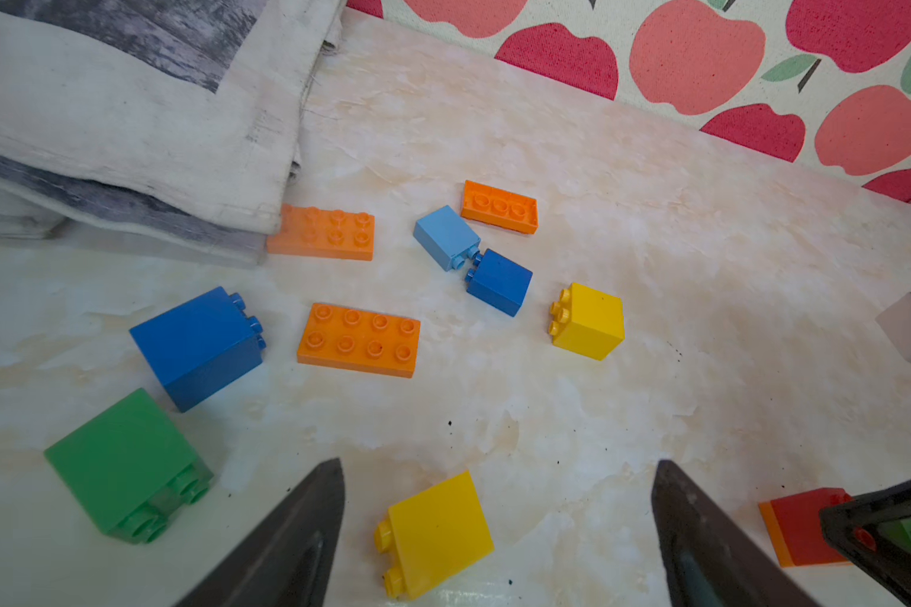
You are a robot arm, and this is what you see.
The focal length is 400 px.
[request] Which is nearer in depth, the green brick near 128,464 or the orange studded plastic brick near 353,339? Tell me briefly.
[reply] Going with the green brick.
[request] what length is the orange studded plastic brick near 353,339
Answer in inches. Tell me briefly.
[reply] I make the orange studded plastic brick near 353,339 about 2.4 inches.
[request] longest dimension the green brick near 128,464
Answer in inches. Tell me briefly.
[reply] I'd put the green brick near 128,464 at 1.9 inches.
